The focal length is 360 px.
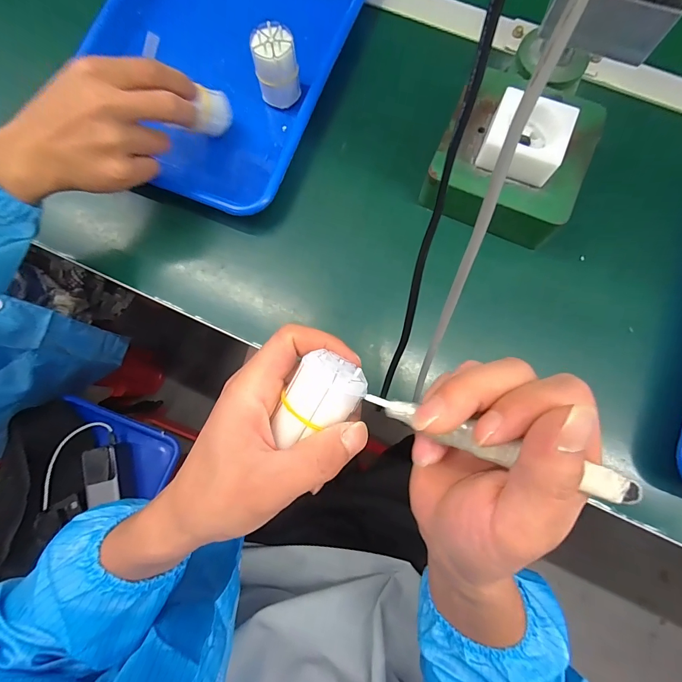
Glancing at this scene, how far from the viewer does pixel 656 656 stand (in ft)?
3.090

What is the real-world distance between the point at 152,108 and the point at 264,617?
1.348 feet

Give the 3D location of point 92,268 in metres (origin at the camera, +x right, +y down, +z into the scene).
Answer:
(-0.246, -0.072, 0.361)

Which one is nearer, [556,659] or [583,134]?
[556,659]

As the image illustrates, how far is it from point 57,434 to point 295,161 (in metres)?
0.604

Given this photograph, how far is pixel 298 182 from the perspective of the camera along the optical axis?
37.0cm

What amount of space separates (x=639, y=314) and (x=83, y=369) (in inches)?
33.68

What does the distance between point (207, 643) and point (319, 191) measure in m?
0.371

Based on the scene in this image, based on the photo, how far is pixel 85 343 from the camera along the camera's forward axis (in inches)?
26.25

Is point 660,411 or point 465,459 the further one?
point 660,411

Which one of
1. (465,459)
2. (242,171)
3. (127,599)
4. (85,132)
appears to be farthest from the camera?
(242,171)

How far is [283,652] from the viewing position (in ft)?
0.949

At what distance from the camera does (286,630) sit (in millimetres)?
314

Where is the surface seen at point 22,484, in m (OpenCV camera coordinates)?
(-0.530, 0.240, 0.607)

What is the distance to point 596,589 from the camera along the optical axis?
37.38 inches

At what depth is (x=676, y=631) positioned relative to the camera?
3.063 feet

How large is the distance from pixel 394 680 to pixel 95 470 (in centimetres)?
53.3

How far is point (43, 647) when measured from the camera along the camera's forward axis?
250 mm

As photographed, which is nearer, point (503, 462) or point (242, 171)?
point (503, 462)

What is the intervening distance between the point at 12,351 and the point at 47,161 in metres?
0.449

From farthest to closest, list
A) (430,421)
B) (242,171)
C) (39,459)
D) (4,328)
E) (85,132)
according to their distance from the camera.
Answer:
(39,459)
(4,328)
(242,171)
(85,132)
(430,421)

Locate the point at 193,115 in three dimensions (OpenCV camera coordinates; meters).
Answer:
(-0.120, -0.182, 0.295)

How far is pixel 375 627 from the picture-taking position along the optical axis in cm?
35.5
